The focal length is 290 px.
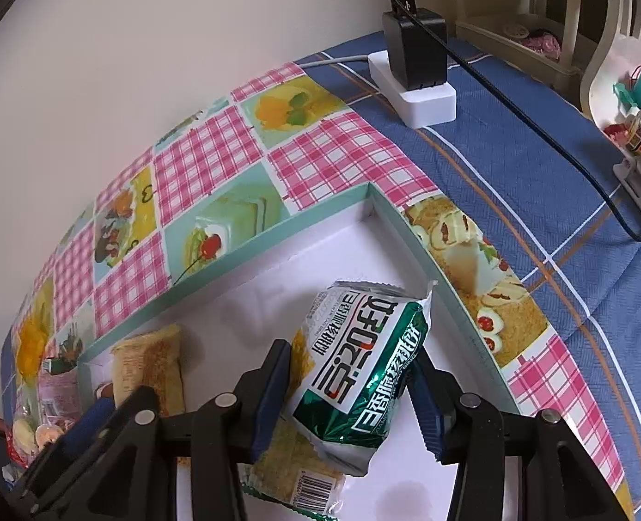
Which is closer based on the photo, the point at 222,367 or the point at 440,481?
the point at 440,481

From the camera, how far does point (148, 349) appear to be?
15.3 centimetres

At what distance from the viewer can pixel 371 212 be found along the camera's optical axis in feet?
0.587

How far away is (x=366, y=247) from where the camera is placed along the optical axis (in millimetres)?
175

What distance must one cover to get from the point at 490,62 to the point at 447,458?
0.394m

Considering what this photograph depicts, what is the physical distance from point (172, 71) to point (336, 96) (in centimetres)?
22.3

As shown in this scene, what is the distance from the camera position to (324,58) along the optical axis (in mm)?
317

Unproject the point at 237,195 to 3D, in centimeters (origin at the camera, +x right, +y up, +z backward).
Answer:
(-7.2, 5.6, -23.4)

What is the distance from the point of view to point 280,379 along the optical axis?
0.092 m

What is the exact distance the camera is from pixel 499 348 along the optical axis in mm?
125

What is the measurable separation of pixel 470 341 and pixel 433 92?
195 mm

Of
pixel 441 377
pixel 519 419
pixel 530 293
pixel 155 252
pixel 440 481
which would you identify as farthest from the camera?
pixel 155 252

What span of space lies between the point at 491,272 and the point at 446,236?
0.036 meters

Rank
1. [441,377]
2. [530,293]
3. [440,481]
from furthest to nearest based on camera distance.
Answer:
1. [530,293]
2. [440,481]
3. [441,377]

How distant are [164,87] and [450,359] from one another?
16.53 inches

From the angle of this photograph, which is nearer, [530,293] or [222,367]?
[530,293]

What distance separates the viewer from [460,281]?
0.148 m

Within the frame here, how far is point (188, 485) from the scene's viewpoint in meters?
0.134

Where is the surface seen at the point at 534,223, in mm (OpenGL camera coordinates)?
(142, 27, -150)

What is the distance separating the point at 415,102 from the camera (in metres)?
0.194

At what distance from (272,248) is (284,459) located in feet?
0.398

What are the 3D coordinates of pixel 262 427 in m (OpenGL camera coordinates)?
(-0.018, -0.047, -0.070)
